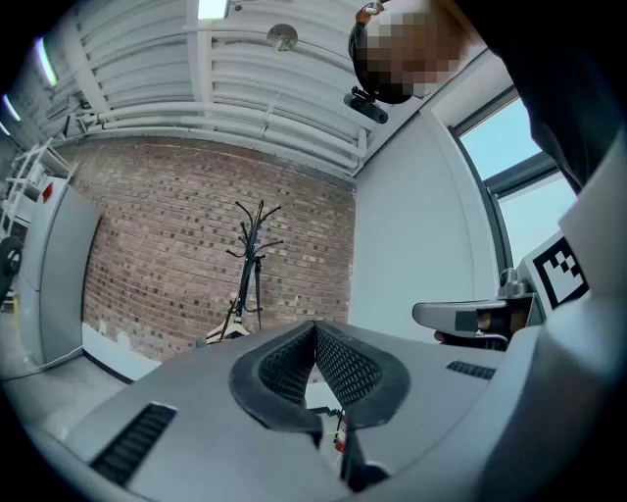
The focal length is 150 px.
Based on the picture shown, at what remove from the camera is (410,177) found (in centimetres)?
101.4

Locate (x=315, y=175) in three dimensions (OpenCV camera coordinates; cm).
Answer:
(4.4, -82.5, 154.9)

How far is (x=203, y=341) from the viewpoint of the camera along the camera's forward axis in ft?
2.052

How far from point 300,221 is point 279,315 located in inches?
33.16

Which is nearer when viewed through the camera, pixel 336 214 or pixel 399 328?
pixel 399 328

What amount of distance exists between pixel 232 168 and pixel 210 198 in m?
0.386

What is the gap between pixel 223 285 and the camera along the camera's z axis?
1.018 metres

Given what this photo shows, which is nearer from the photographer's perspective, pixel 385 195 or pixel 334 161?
pixel 385 195

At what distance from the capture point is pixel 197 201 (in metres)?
1.061

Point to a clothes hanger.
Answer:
(223, 332)

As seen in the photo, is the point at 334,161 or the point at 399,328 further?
the point at 334,161

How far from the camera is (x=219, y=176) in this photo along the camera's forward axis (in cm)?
117.2

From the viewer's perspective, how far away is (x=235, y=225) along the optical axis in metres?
1.143

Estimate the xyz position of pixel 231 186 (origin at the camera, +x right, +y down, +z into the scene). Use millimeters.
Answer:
(-732, -567, 1196)

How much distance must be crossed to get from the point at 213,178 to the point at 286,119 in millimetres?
847

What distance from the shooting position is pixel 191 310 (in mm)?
889

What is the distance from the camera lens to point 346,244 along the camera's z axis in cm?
147.7

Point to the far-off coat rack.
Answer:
[253, 264]

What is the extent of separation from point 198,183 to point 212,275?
0.841m
